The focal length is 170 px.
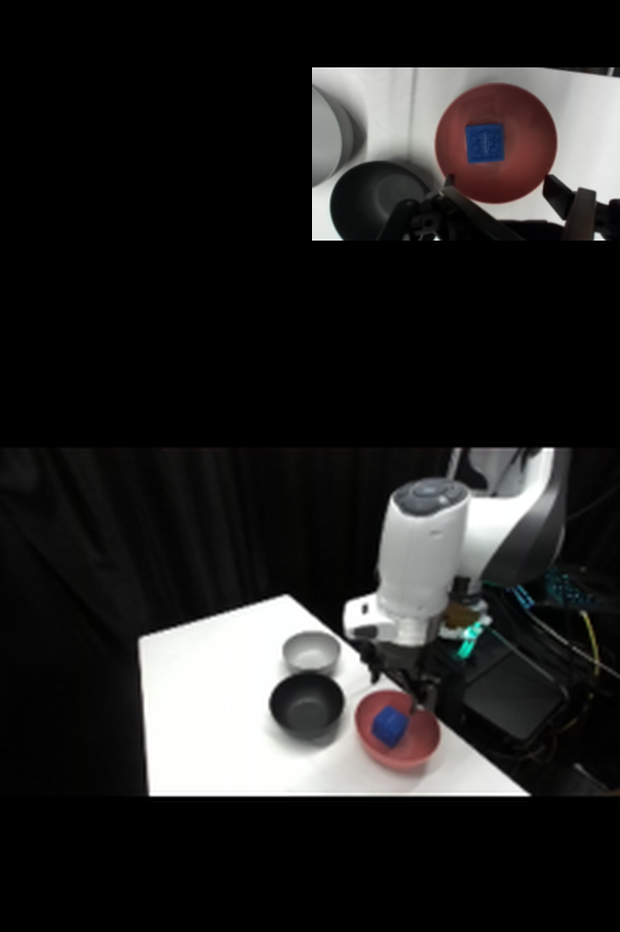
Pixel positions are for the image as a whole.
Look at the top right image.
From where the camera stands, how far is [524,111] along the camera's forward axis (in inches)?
10.22

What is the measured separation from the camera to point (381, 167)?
0.917 feet

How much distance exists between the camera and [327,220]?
33.1cm

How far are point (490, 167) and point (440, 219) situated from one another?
0.678 feet

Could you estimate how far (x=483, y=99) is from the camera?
0.259 metres

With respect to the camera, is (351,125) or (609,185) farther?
(609,185)

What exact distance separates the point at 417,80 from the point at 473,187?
202mm

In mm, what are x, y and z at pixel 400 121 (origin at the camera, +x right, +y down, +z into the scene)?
(-115, -60, 291)

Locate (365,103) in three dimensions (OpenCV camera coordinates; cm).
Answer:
(-17.6, -9.1, 28.7)

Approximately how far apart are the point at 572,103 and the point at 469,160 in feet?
0.647

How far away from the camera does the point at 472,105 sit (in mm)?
263

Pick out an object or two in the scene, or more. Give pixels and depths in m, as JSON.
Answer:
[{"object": "pink bowl", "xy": [532, 117], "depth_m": 0.254}]

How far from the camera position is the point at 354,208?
0.290 metres

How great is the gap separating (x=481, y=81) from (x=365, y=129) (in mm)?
221

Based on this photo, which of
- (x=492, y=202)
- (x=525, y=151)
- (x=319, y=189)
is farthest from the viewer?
(x=319, y=189)

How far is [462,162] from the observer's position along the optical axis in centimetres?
29.0

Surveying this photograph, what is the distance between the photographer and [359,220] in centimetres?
29.5
